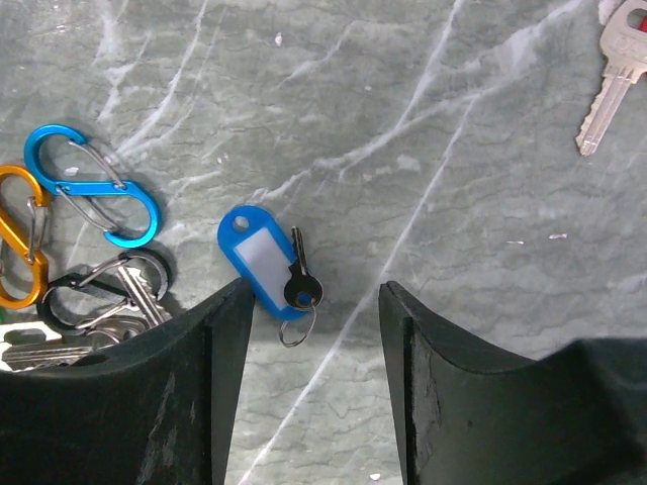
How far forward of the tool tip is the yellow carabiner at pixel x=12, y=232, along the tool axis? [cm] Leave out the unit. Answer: 0.7
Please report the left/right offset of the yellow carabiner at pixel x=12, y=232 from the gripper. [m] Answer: left: 0.109
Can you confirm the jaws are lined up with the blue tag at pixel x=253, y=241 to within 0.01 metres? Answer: No
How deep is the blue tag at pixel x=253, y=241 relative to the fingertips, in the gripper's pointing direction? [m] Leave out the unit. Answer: 0.011
